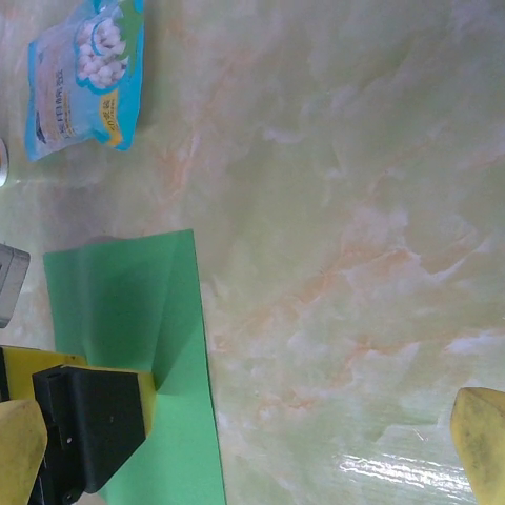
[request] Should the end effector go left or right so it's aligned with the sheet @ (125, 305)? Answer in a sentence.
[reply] With respect to the fingers, the sheet @ (125, 305) is located on the left.
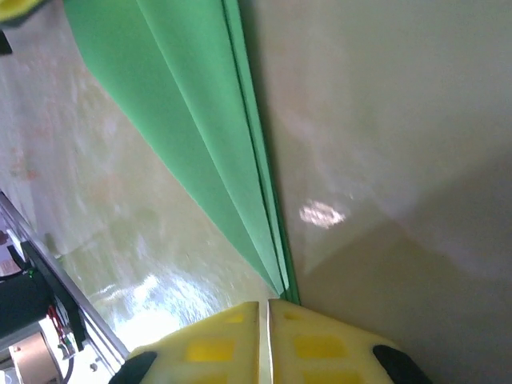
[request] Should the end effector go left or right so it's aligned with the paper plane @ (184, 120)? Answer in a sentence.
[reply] With respect to the fingers, the paper plane @ (184, 120) is located on the left.
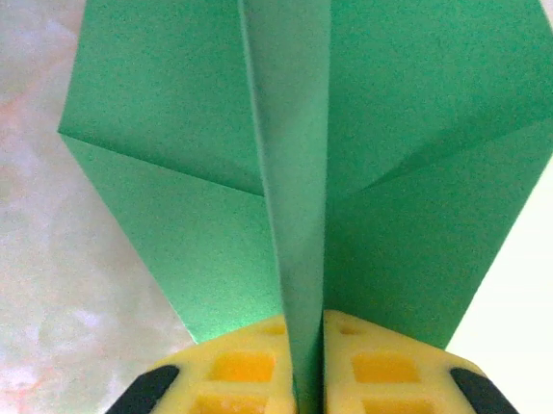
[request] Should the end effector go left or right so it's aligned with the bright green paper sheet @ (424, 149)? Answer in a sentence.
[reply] With respect to the fingers, the bright green paper sheet @ (424, 149) is located on the right.
